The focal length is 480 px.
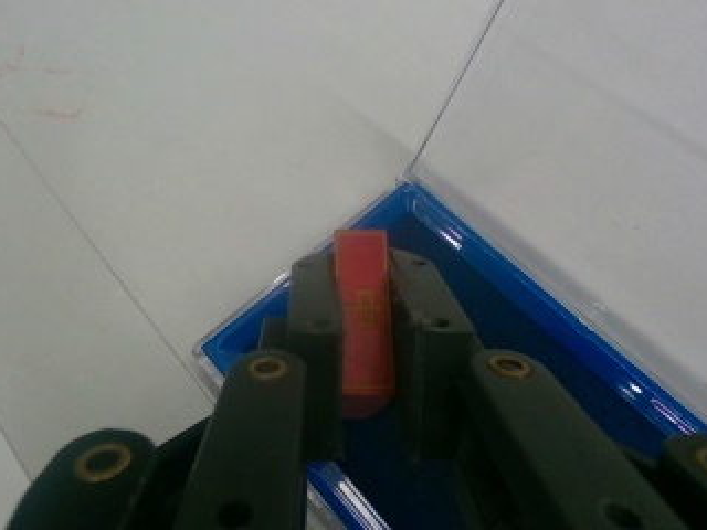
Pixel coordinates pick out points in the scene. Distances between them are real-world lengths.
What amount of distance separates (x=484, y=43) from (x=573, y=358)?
139 millimetres

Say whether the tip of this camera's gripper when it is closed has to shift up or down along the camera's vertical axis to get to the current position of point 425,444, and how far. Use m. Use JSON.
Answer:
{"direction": "down", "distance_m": 0.022}

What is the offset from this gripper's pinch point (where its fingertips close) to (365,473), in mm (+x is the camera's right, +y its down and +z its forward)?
(3, 45, 5)

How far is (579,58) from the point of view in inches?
8.02

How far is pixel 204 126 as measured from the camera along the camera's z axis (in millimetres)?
181

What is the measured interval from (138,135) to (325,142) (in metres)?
0.072

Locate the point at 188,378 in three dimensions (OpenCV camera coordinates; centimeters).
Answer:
(-4.9, 3.4, 14.0)

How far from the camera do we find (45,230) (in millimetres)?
158

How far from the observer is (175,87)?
18.9cm

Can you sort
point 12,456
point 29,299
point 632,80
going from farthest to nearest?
1. point 632,80
2. point 29,299
3. point 12,456

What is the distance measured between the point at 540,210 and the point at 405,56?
86 mm

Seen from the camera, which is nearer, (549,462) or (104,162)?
(549,462)

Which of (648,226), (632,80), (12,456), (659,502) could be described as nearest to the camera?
(659,502)

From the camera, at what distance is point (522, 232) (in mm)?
167

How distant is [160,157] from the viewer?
17.4cm

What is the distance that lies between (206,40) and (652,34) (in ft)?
0.620

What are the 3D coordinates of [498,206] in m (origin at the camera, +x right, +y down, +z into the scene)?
(0.050, -0.020, 0.171)

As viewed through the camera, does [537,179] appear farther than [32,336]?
Yes

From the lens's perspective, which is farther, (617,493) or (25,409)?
(25,409)

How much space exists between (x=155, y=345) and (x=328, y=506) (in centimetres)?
7.0

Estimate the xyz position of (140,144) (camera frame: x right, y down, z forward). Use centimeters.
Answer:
(-8.1, -4.6, 17.6)

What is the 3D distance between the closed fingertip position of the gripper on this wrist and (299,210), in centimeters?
6.2

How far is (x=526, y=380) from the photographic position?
69mm

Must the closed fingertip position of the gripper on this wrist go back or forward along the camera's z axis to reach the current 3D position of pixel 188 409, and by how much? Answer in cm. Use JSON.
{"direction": "forward", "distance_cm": 2.3}

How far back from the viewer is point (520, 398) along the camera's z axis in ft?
0.213

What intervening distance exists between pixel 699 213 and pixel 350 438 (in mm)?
145

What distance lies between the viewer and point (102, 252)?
0.511 ft
